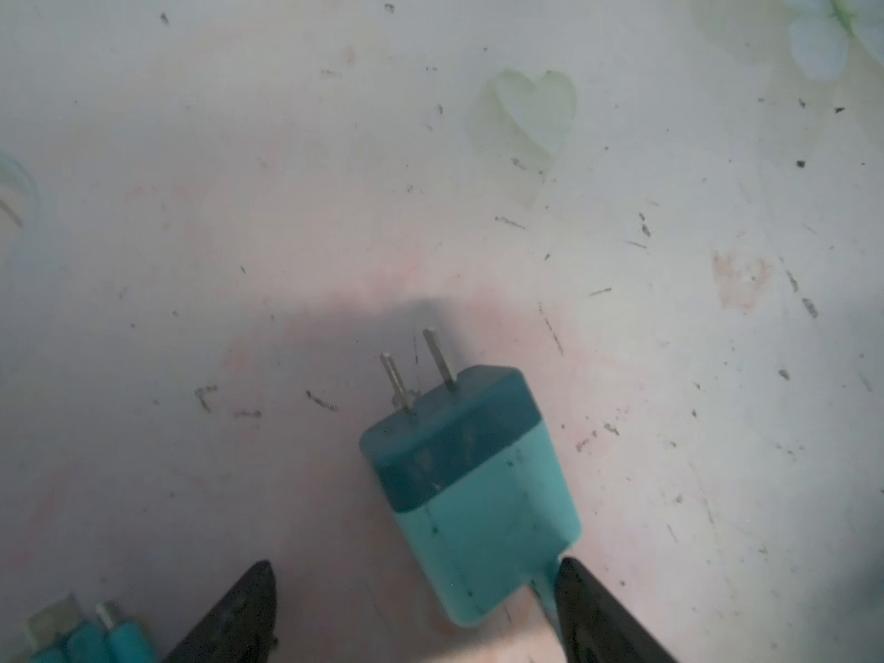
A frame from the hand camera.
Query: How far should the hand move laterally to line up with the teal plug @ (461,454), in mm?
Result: 12 millimeters to the right.
